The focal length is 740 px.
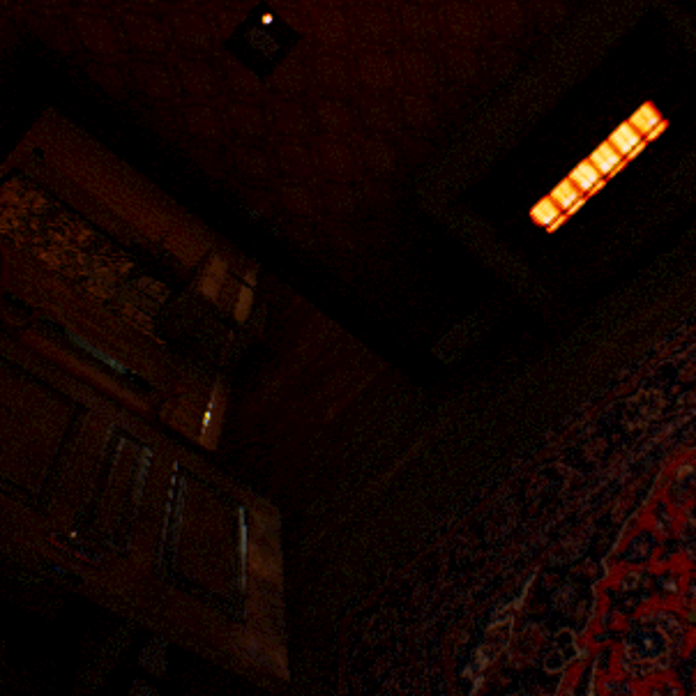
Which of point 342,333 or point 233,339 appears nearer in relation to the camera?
point 342,333

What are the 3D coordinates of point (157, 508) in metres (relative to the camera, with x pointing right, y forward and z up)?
(-0.88, 3.68, -0.73)

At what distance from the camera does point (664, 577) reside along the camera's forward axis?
6.96 ft

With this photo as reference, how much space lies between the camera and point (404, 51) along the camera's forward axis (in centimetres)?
303

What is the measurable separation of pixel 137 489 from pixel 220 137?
1.70 metres

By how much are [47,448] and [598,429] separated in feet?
7.71

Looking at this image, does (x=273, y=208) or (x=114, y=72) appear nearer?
(x=114, y=72)

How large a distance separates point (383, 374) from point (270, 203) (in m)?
1.46

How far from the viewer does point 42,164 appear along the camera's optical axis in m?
6.83

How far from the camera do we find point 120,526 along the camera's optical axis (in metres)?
3.41

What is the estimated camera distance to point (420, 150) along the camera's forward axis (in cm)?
326

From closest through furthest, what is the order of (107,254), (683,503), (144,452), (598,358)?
(683,503) < (598,358) < (144,452) < (107,254)

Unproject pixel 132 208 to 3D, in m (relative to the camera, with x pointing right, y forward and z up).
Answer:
(-2.19, 7.72, 1.47)

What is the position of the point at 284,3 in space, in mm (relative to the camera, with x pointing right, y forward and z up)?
(-258, 2940, 1426)

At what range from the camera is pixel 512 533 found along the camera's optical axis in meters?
2.74

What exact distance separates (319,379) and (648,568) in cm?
329

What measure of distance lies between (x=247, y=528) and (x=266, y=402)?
1829 millimetres

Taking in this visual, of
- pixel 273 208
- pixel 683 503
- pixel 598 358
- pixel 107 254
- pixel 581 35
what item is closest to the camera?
pixel 683 503

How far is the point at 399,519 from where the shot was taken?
3433 millimetres

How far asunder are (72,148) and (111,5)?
511cm

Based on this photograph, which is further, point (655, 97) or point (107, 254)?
point (107, 254)

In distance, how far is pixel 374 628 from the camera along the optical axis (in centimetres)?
310

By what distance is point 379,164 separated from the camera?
3299mm
